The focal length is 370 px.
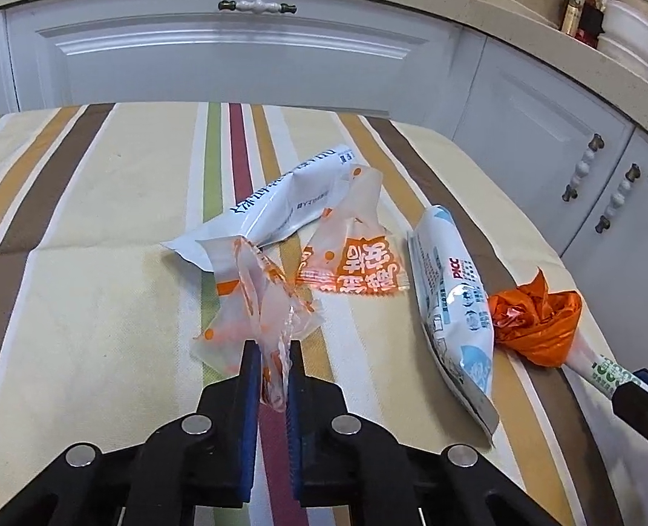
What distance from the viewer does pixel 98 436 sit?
0.109m

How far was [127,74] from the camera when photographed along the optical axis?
1.514 feet

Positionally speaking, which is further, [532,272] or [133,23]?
[133,23]

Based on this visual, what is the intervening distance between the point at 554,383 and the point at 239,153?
26.3 centimetres

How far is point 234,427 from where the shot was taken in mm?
79

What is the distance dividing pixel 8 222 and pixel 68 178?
0.056 m

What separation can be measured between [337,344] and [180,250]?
0.086 metres

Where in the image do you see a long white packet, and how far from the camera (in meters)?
(290,200), 0.192 meters

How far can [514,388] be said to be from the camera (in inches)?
6.53

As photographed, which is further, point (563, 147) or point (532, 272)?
point (563, 147)

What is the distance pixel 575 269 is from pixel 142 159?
0.610 m

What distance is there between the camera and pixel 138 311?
15.3cm

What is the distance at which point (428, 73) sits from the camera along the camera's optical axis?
2.189 ft

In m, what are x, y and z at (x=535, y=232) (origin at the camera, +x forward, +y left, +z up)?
(0.284, -0.183, 0.025)

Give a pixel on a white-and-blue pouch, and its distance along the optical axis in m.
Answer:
(451,306), 0.163 m

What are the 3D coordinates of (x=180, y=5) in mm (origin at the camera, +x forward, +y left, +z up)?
(420, 195, 379)

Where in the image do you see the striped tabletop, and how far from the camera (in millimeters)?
(29, 246), 162 millimeters

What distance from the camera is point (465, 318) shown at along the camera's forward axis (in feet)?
0.514

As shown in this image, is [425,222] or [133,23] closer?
[425,222]

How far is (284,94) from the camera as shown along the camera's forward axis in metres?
0.593
